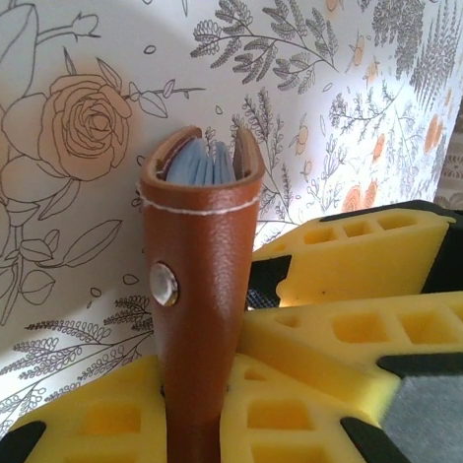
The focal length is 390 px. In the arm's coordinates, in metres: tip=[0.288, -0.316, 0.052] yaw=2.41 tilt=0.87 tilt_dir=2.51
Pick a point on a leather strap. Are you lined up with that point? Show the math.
Leather strap: at (199, 229)
Going straight down, the gripper lands at: (99, 323)
Offset right in the image ≈ -0.019 m (as if seen from straight overhead; perspective puts the point's pixel right of the landing spot)
Offset up in the image ≈ 0.048 m
Image right, in the arm's axes = (cos(yaw), sin(yaw)) = (cos(2.41), sin(2.41)) = (-0.744, 0.668)
Image up, in the arm's axes = (-sin(yaw), cos(yaw)) = (-0.668, -0.744)
Move = offset right * image right + offset up * image up = -0.019 * (-0.744, 0.668) + 0.048 * (-0.668, -0.744) = (-0.018, -0.048) m
New position = tip + move = (0.288, -0.316) + (-0.018, -0.048) = (0.270, -0.364) m
Distance to move = sqrt((-0.018)^2 + (-0.048)^2) = 0.051 m
Lined up (within 0.02 m)? 0.051 >= 0.02, so no
